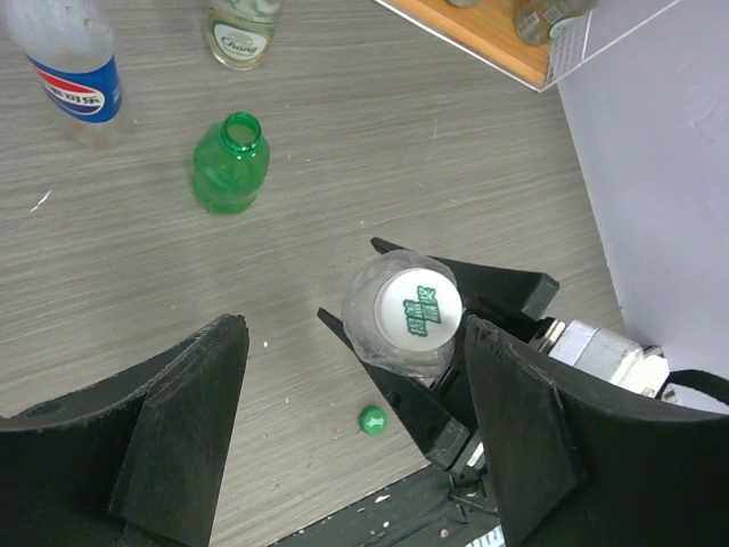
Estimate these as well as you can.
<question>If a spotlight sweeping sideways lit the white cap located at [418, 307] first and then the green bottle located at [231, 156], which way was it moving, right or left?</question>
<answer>Left</answer>
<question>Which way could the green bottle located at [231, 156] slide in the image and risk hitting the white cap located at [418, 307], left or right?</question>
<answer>Right</answer>
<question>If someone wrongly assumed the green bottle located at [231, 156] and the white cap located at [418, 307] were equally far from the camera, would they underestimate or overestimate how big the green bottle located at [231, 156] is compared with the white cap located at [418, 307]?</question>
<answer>Underestimate</answer>
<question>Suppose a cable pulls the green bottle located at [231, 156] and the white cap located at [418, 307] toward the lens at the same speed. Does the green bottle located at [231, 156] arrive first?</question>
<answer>No</answer>
